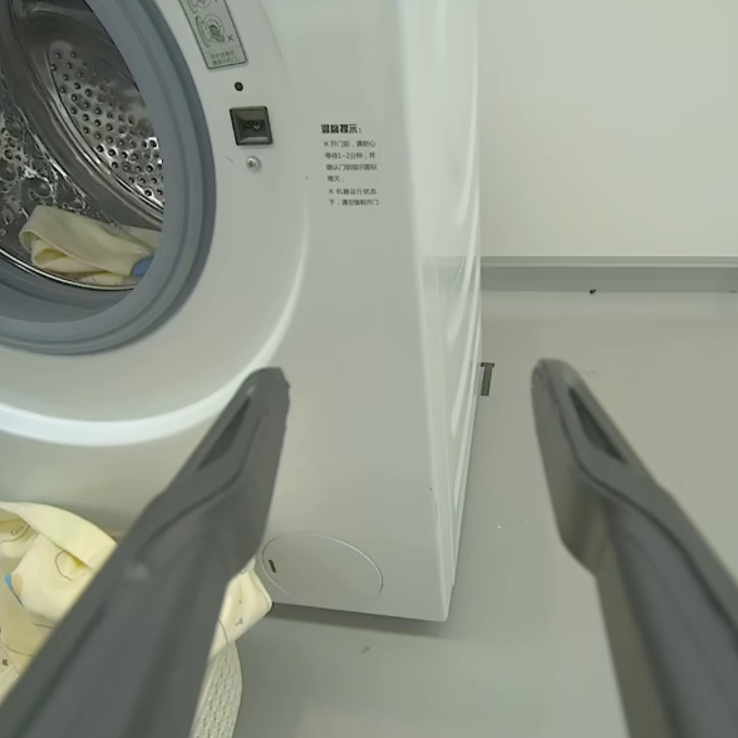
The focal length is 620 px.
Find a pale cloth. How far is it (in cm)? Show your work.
Position in the image: (82, 249)
Edge pixels: (78, 280), (92, 220)
Size in the image = sqrt((92 - 78)^2 + (280 - 220)^2) = 62 px
Actual size: about 5.6 cm
Depth = focal length * actual size / size in the image = 620 * 5.6 / 62 = 56.0 cm
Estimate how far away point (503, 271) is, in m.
1.163
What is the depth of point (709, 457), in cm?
74.7
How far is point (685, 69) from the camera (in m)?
0.878
